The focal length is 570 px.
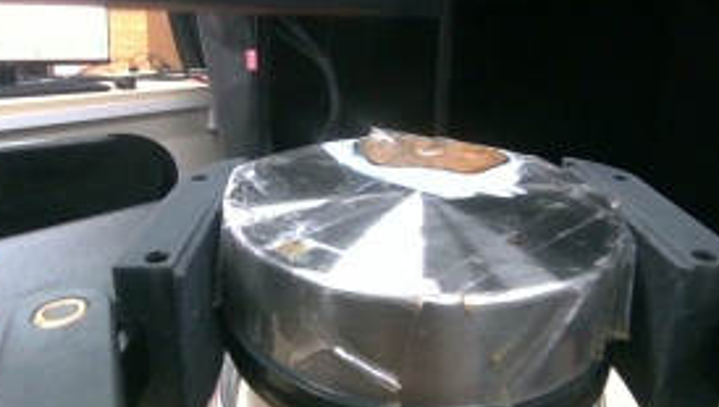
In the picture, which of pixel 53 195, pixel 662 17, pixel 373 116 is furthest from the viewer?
pixel 373 116

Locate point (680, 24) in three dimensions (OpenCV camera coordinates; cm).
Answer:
(60.0, -33.4, 105.2)

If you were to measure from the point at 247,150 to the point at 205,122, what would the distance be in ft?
0.718

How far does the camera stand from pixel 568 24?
118.9 centimetres

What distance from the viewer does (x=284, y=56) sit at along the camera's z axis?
5.309 ft

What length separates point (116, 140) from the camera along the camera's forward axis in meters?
0.933

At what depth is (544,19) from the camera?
1.219 meters

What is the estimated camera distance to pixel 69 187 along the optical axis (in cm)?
92.1

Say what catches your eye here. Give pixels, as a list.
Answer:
- lid (423, 269)

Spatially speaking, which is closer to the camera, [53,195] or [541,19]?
[53,195]

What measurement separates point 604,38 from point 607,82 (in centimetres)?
9.1

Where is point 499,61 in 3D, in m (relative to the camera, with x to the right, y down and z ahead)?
(0.326, -0.331, 1.315)

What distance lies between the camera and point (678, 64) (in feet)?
3.532

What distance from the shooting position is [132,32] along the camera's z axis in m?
1.909

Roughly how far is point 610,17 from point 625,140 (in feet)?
0.831

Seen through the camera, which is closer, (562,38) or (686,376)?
(686,376)

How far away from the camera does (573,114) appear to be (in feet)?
4.063
